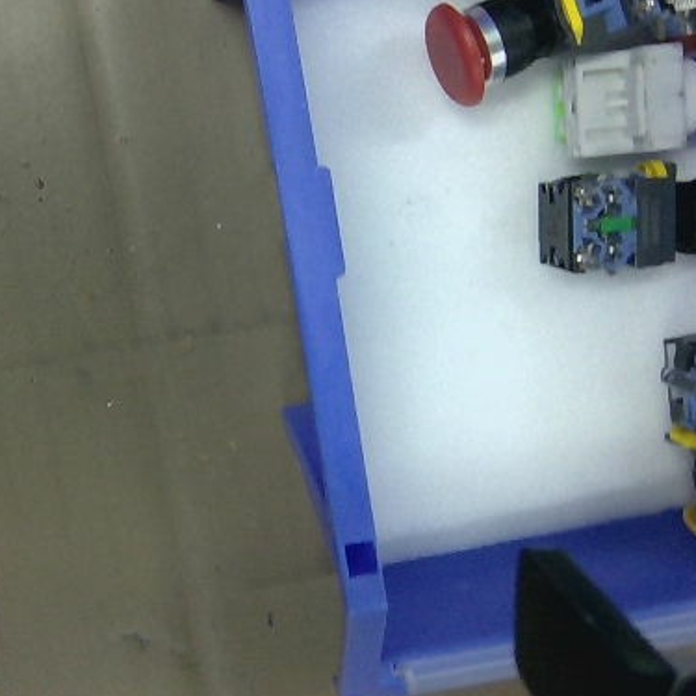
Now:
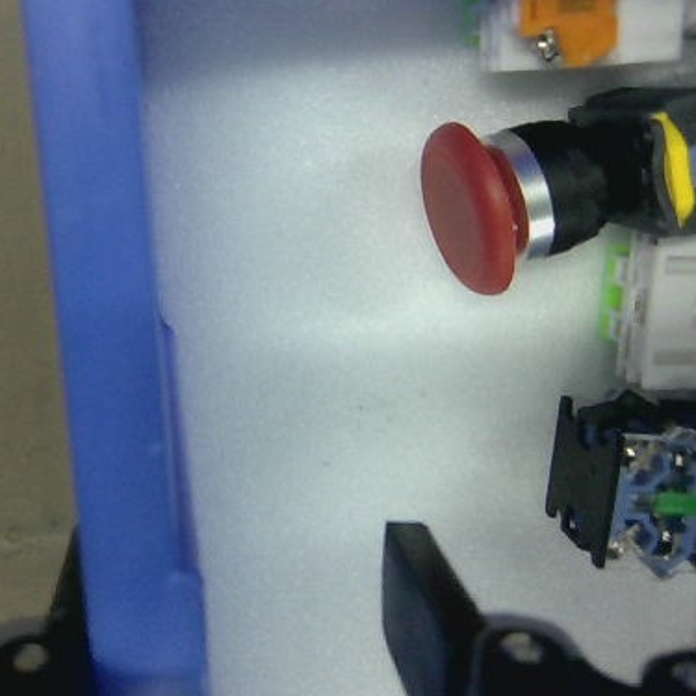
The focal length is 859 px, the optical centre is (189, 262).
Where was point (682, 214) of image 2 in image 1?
[578, 34]
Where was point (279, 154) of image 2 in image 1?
[337, 48]
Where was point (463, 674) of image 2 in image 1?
on the gripper
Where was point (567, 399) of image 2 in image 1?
[542, 185]
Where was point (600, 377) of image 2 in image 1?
[560, 165]
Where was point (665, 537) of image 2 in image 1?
[611, 249]
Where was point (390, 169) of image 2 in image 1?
[408, 49]
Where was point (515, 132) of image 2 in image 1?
[477, 5]
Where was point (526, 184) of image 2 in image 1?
[486, 32]
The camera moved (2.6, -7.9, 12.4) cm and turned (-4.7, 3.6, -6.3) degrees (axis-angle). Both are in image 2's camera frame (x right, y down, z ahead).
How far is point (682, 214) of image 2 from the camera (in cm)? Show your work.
In image 1: (578, 34)
Lens distortion: small
Corrected for the turn = (578, 34) rotated by (4.7, -3.6, 6.3) degrees = (549, 6)
Disparity in y = 6 − 214 = -208 px
Pixels from centre = 6 − 262 = -256 px
Depth = (focal length × move down − pixels from centre × move ahead) / disparity = (859 × (-7.9) − (-256) × 12.4) / (-208) = (-6786.1 − (-3174.4)) / (-208) = -3611.7 / (-208) = 17.4 cm
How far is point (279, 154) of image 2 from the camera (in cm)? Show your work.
In image 1: (337, 48)
Lens distortion: small
Corrected for the turn = (337, 48) rotated by (4.7, -3.6, 6.3) degrees = (312, -11)
Disparity in y = -11 − 154 = -165 px
Pixels from centre = -11 − 262 = -273 px
Depth = (focal length × move down − pixels from centre × move ahead) / disparity = (859 × (-7.9) − (-273) × 12.4) / (-165) = (-6786.1 − (-3385.2)) / (-165) = -3400.9 / (-165) = 20.6 cm
